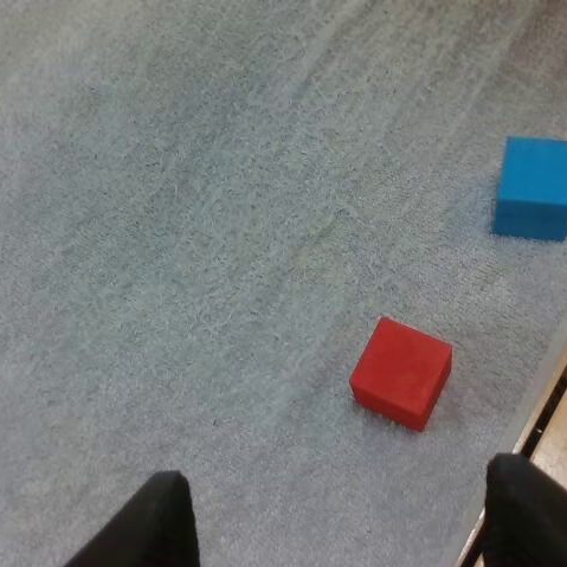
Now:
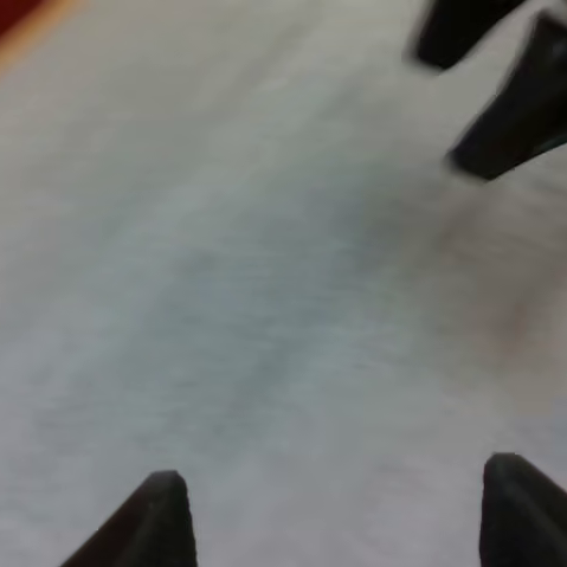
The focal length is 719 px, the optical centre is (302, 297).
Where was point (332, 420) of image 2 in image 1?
[231, 241]
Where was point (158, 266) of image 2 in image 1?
[39, 113]
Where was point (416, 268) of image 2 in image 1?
[302, 84]
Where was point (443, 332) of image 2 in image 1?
[333, 143]
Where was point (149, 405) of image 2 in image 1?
[48, 250]
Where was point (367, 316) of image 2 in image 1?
[258, 137]
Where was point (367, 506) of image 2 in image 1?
[271, 313]
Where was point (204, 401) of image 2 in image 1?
[103, 240]
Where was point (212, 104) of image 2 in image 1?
out of view
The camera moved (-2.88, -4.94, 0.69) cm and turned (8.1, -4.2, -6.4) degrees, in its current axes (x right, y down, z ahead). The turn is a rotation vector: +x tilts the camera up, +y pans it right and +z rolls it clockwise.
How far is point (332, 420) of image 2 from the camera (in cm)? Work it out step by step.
In image 1: (231, 241)
Lens distortion: small
Corrected for the turn = (231, 241) rotated by (-8.1, 4.2, 6.4) degrees = (285, 338)
Shift in y = 338 - 420 = -82 px
Pixels from centre = 338 - 297 = 41 px
Depth = (focal length * move down - pixels from centre * move ahead) / shift = (719 * (-4.94) - 41 * 0.69) / (-82) = (-3551.86 - 28.29) / (-82) = -3580.15 / (-82) = 43.7 cm
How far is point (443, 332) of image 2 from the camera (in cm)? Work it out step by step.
In image 1: (333, 143)
Lens distortion: small
Corrected for the turn = (333, 143) rotated by (-8.1, 4.2, 6.4) degrees = (396, 253)
Shift in y = 253 - 332 = -79 px
Pixels from centre = 253 - 297 = -44 px
Depth = (focal length * move down - pixels from centre * move ahead) / shift = (719 * (-4.94) - (-44) * 0.69) / (-79) = (-3551.86 - (-30.36)) / (-79) = -3521.5 / (-79) = 44.6 cm
